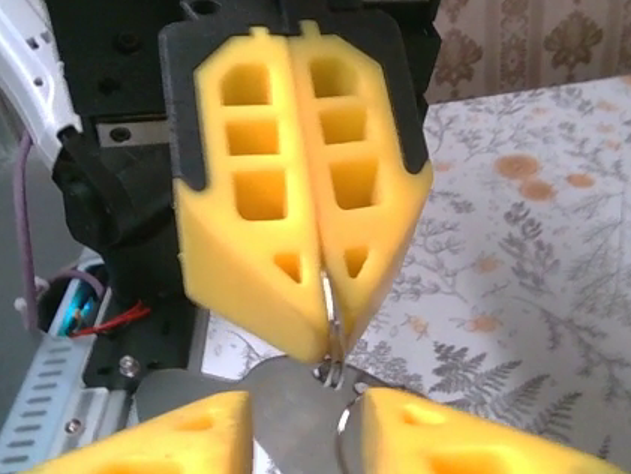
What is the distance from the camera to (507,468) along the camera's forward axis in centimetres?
7.4

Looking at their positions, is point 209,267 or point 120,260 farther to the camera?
point 120,260

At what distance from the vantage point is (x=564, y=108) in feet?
1.98

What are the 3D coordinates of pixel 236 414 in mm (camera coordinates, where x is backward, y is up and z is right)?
(-85, -25, -11)

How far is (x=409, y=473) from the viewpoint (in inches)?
2.71

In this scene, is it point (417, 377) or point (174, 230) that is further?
point (174, 230)

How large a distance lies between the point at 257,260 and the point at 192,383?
31.2 cm

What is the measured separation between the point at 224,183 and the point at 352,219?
0.98 inches

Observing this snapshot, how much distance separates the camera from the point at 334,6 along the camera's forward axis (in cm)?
12.6

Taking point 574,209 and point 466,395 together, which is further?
point 574,209

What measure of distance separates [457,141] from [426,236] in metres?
0.15

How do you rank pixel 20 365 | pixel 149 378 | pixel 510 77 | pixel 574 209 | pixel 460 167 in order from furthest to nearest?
pixel 510 77
pixel 460 167
pixel 574 209
pixel 20 365
pixel 149 378

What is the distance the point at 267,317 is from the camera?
11.1cm

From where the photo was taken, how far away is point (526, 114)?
1.978 ft

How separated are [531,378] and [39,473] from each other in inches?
13.41

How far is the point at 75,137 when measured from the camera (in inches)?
14.44

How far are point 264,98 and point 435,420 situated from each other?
0.07m

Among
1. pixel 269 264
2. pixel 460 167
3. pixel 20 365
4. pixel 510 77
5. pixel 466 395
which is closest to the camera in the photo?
pixel 269 264

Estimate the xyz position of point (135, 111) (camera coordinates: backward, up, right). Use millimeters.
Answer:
(-154, 34, -48)

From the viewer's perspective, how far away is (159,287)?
440 millimetres

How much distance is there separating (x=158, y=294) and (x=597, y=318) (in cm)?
30.8

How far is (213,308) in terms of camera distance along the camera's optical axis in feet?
0.40

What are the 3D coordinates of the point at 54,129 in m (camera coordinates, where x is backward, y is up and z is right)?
(-0.362, 0.068, -0.165)
